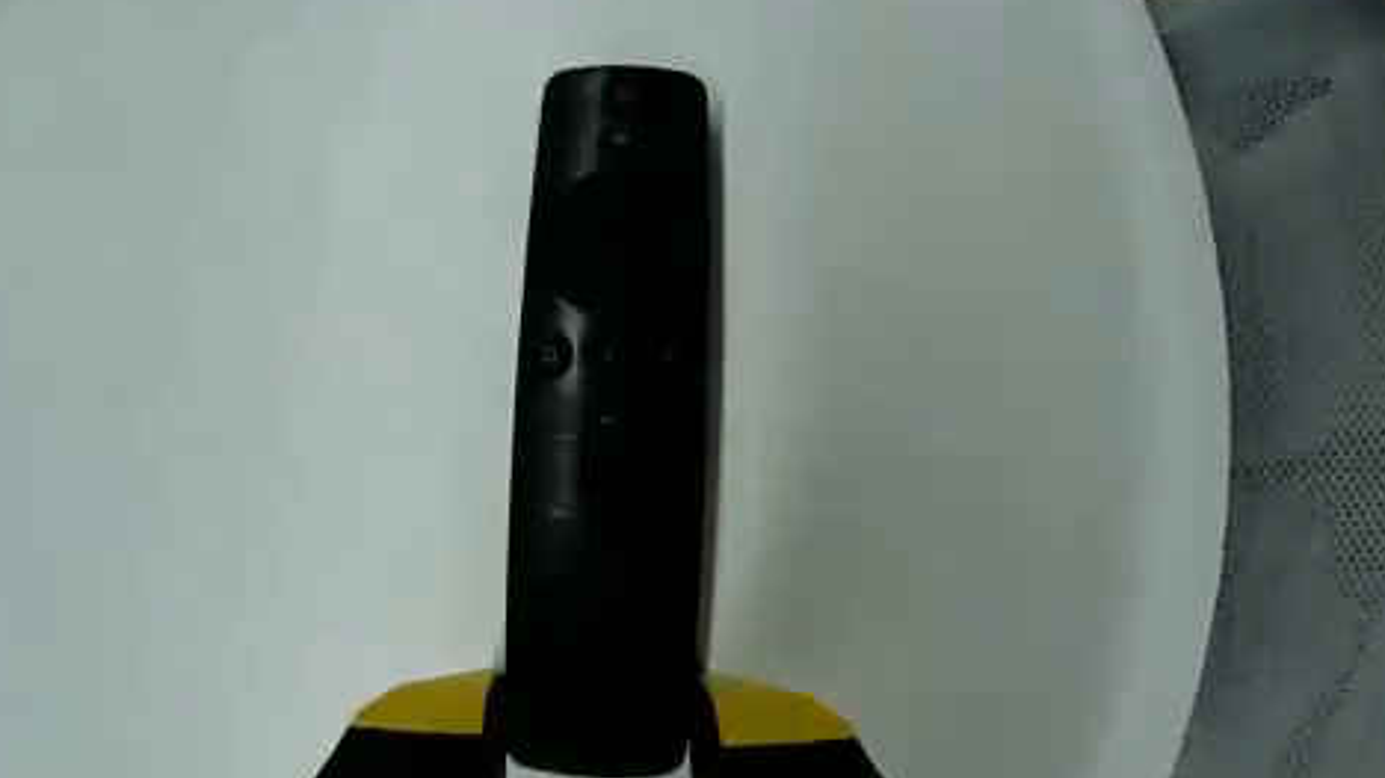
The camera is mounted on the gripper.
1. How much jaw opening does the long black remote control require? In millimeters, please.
35 mm
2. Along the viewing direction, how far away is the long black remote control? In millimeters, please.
103 mm
